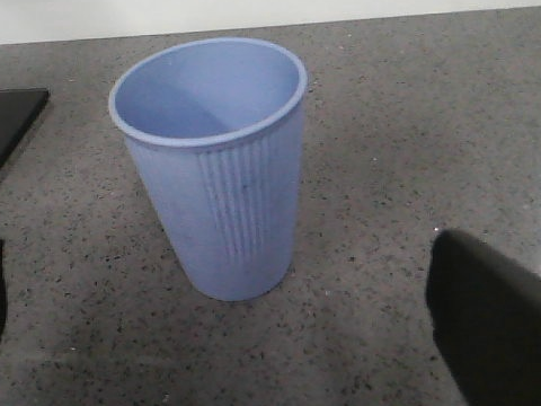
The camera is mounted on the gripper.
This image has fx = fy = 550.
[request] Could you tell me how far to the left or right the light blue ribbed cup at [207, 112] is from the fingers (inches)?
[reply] left 0.2 inches
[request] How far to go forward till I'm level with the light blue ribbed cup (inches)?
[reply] 6.2 inches
